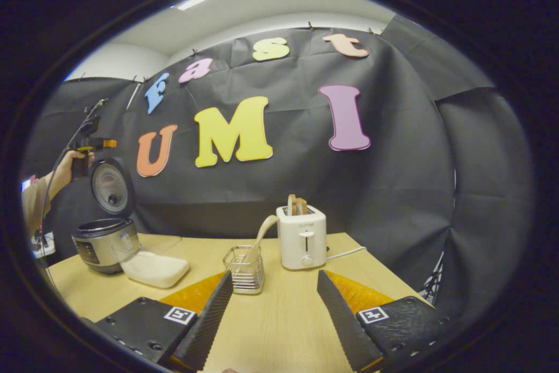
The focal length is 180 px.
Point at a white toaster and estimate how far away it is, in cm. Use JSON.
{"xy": [302, 229], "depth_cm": 41.4}
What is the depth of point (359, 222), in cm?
64.0
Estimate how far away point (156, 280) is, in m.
0.34
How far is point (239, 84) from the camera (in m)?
0.62
